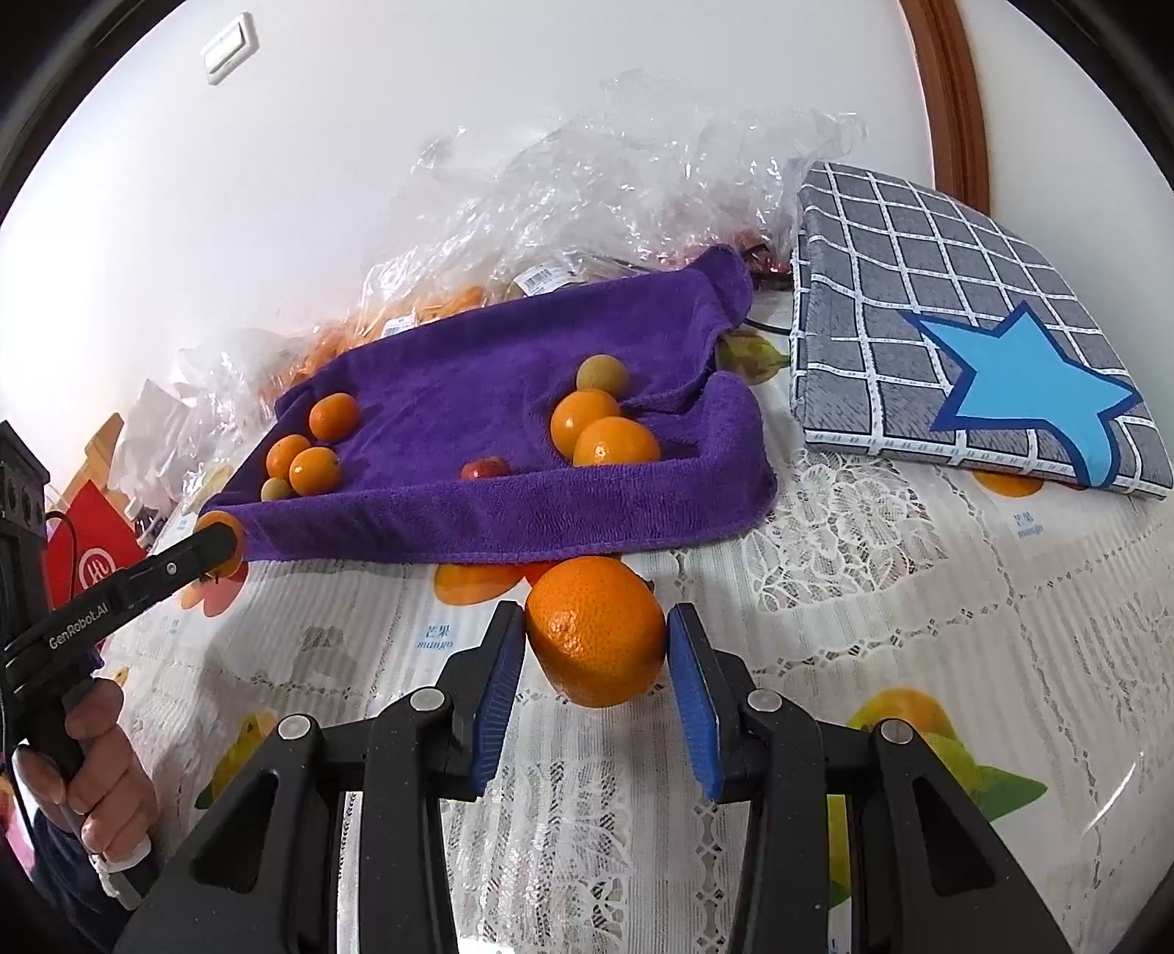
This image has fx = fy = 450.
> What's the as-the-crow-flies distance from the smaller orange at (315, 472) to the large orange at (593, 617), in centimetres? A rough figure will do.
Roughly 22 centimetres.
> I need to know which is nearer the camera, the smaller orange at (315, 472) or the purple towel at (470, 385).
The smaller orange is closer to the camera.
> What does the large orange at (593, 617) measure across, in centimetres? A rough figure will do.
The large orange at (593, 617): about 3 centimetres.
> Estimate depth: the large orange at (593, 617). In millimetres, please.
Roughly 109 millimetres.
